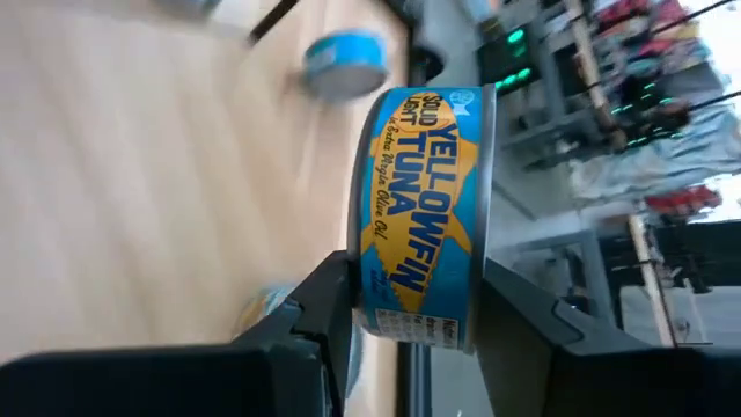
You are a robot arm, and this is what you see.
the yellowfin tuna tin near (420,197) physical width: 0.036 m
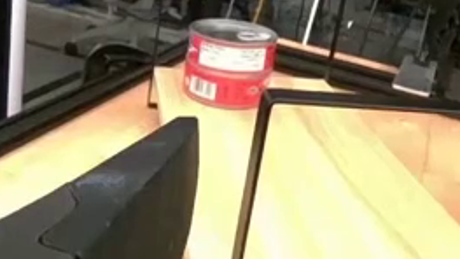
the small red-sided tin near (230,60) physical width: 0.081 m
